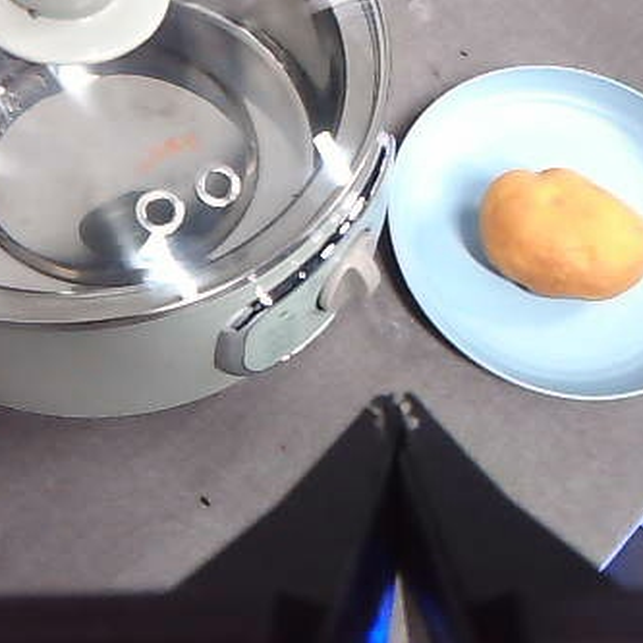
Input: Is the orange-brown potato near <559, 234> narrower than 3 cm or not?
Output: no
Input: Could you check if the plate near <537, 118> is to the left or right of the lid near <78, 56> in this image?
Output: right
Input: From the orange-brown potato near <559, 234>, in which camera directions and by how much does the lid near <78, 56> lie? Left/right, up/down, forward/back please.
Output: left: 19.3 cm, up: 6.1 cm, back: 12.9 cm
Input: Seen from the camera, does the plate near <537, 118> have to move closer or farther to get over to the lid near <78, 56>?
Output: closer
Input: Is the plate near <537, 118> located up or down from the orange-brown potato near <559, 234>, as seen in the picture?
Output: up
